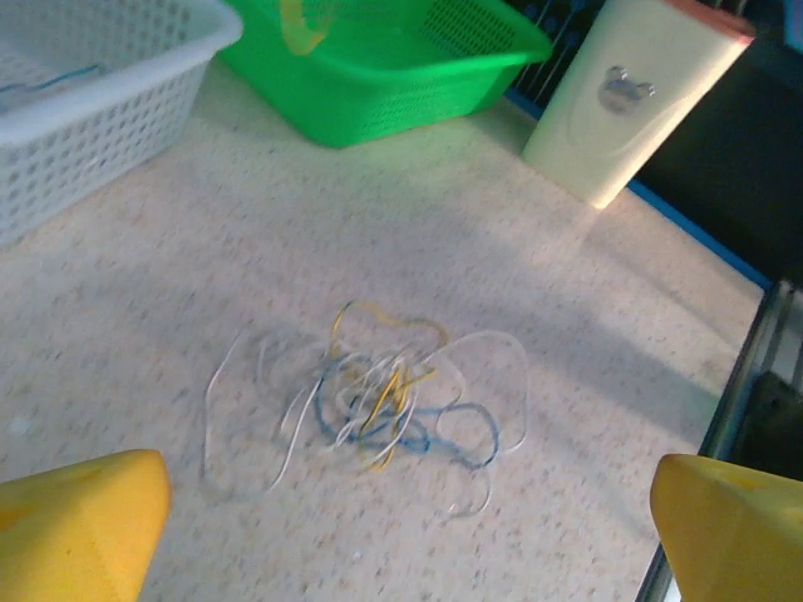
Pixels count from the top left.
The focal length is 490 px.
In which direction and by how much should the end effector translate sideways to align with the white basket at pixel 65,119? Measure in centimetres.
Around 16.0 centimetres to the left.
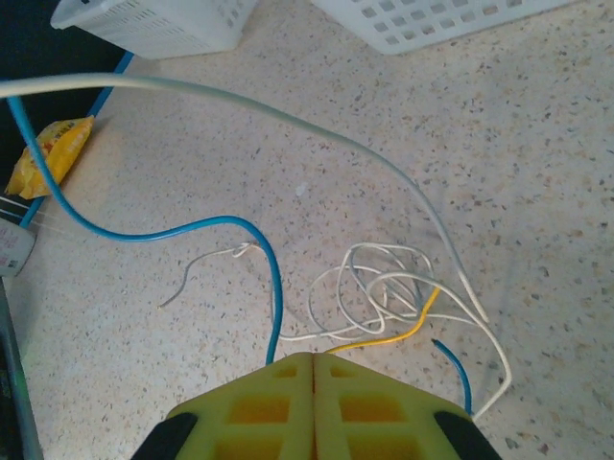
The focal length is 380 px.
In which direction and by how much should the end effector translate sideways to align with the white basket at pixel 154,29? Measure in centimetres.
Around 14.6 centimetres to the left.
